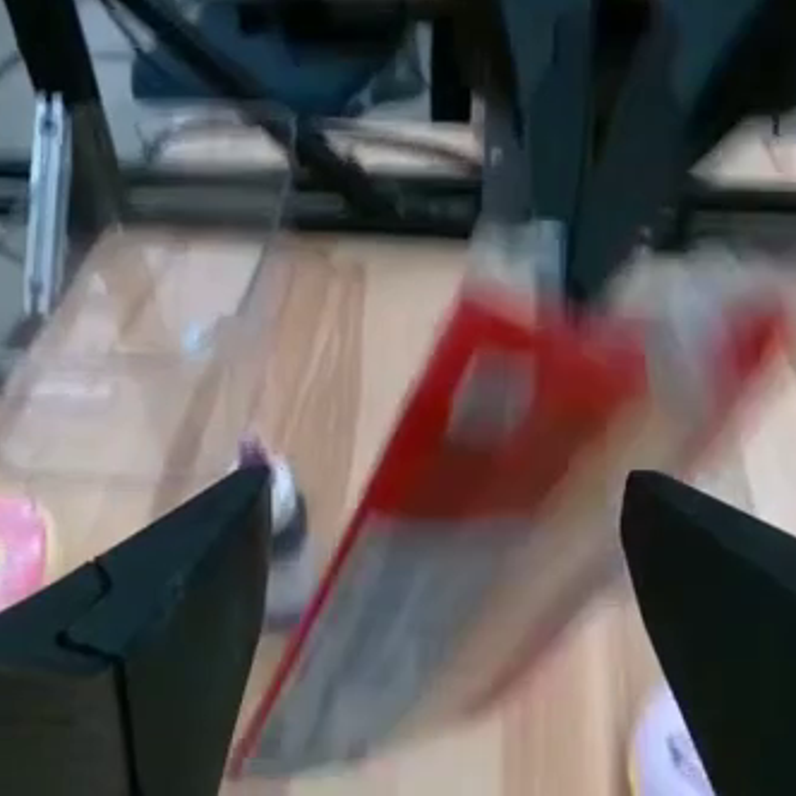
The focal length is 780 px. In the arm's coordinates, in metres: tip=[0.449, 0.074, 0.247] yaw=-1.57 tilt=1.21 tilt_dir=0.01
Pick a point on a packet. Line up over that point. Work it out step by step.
Packet: at (509, 447)
Going straight down, the gripper lands: below the image
Error right in the image ~ 0.012 m
Error up in the image ~ 0.021 m
Image right, in the arm's axes = (cos(yaw), sin(yaw)) = (cos(-1.57), sin(-1.57)) = (0.001, -1.000)
Image up, in the arm's axes = (-sin(yaw), cos(yaw)) = (1.000, 0.001)
Move = error right * image right + error up * image up = 0.012 * (0.001, -1.000) + 0.021 * (1.000, 0.001) = (0.021, -0.012) m
Target = tip + move = (0.449, 0.074) + (0.021, -0.012) = (0.470, 0.062) m
Length of the move = sqrt(0.021**2 + (-0.012)**2) = 0.024 m
Lined up before the move (within 0.02 m)? 0.024 >= 0.02, so no
